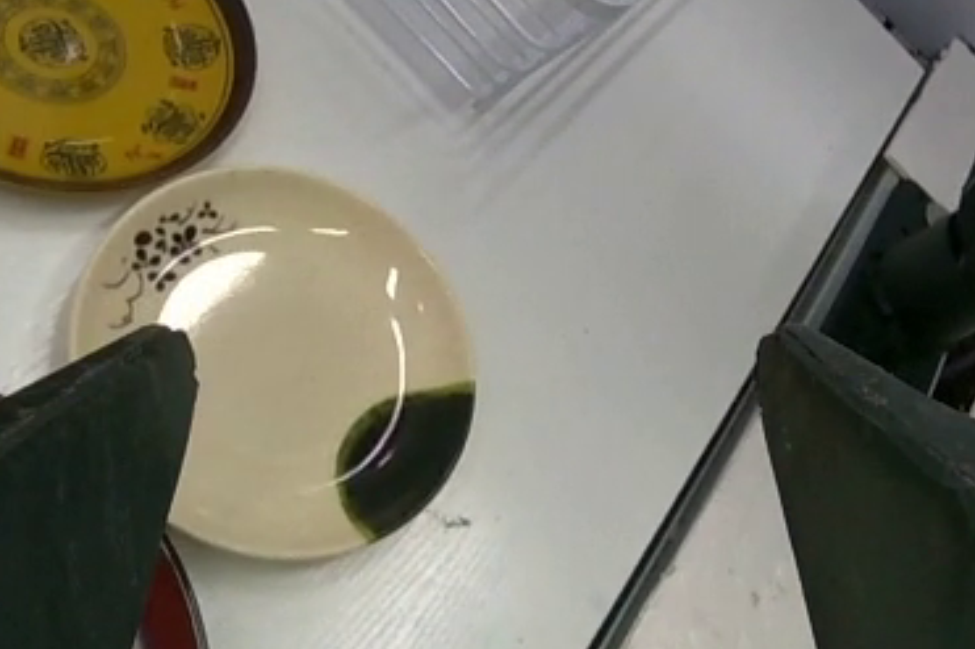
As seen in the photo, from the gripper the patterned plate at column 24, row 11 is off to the left.
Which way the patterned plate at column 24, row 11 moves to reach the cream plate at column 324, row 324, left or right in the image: right.
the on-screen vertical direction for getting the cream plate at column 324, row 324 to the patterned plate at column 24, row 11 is up
